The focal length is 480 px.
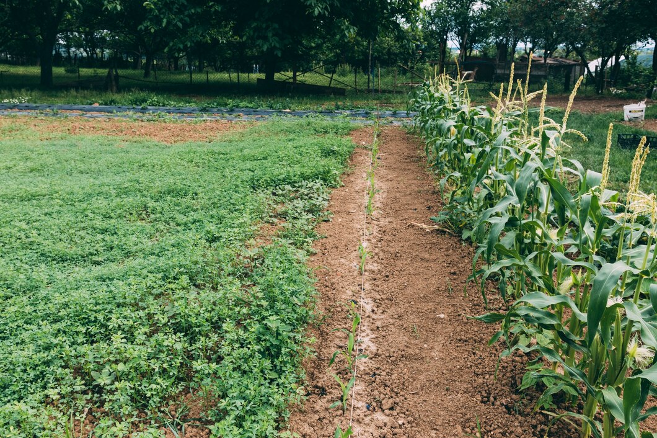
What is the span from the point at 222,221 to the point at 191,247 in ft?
2.46

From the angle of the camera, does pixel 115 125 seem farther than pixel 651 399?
Yes

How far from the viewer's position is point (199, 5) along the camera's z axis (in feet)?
54.3

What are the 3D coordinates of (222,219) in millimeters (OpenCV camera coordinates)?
(-1086, 3, 4945)

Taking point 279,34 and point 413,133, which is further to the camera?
point 279,34

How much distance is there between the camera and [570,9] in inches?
774

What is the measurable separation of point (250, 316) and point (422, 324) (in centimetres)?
125

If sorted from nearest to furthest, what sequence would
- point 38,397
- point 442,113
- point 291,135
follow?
1. point 38,397
2. point 442,113
3. point 291,135

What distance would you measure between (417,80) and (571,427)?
26.6 m

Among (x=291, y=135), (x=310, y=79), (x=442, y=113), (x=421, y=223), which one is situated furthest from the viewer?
(x=310, y=79)

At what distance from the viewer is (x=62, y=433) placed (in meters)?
2.41

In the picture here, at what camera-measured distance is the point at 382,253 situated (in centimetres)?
465

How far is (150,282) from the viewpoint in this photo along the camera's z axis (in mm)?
3570

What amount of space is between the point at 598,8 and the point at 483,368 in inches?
779

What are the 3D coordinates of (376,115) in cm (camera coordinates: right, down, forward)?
(132, -284, 1325)

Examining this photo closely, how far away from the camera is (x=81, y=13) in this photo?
62.5ft

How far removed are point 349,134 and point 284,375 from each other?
26.6 feet

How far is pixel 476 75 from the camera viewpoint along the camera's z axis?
75.0 ft

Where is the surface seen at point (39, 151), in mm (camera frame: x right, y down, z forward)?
(-4759, -1107, 7922)

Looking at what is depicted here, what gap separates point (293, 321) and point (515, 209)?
181 centimetres

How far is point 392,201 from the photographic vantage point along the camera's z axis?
19.8 ft

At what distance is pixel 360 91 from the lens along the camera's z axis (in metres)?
19.1
